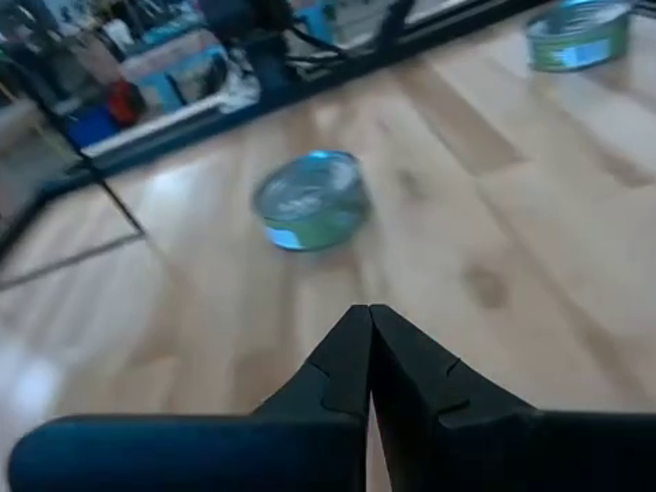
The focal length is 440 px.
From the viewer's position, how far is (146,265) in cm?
39.1

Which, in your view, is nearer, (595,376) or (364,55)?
(595,376)

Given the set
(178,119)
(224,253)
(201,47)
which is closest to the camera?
(224,253)

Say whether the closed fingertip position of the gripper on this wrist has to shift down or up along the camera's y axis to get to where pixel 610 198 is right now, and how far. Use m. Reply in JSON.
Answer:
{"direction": "up", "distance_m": 0.047}

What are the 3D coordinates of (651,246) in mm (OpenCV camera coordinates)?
(163, 0, 219)

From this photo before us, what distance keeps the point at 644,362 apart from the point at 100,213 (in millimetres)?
538

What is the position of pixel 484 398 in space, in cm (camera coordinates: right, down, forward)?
(2.2, 2.1, 6.1)

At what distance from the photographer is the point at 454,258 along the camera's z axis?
0.861 ft

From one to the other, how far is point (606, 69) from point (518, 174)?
0.157m

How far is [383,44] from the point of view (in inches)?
21.47

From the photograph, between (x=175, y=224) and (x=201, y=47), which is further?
(x=201, y=47)

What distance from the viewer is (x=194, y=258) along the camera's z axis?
0.370 meters

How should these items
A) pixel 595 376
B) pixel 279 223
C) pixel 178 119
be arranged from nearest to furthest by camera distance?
pixel 595 376 < pixel 279 223 < pixel 178 119

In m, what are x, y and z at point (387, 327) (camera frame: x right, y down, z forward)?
(0.012, 0.016, 0.090)

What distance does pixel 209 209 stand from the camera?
43.0 centimetres

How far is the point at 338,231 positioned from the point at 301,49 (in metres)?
0.362

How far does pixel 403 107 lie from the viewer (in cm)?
45.1

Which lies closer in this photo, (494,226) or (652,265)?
(652,265)

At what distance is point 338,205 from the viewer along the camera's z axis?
1.000 feet

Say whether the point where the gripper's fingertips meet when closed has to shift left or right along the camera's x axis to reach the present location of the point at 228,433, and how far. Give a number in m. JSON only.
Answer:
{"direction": "left", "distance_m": 0.019}

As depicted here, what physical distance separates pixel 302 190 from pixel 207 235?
115 mm

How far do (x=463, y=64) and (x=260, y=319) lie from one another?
36.6 cm

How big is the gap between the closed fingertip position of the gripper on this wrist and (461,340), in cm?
12.4

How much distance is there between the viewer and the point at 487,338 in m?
0.214

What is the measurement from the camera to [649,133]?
0.285 meters

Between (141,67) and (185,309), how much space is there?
1.484m

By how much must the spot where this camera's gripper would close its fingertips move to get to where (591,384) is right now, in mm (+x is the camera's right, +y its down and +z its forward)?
(97, 37, 70)
